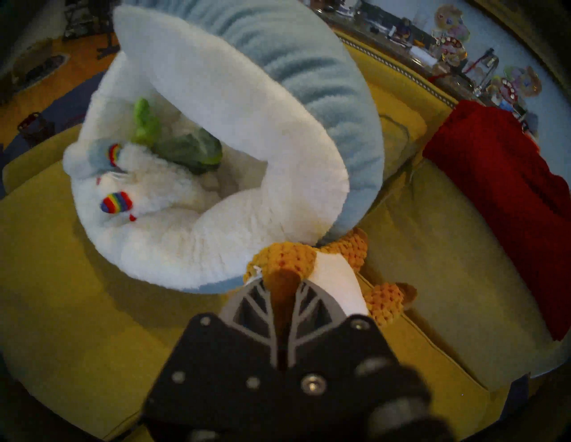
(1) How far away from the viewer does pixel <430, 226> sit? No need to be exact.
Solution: Approximately 38cm.
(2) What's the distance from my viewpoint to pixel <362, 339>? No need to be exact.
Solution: Approximately 7cm.
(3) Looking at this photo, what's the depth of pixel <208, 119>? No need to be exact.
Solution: Approximately 17cm.
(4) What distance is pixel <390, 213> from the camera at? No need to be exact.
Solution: Approximately 43cm.
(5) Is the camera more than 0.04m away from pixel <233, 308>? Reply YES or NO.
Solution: YES.
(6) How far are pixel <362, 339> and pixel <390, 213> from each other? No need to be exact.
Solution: Approximately 42cm.
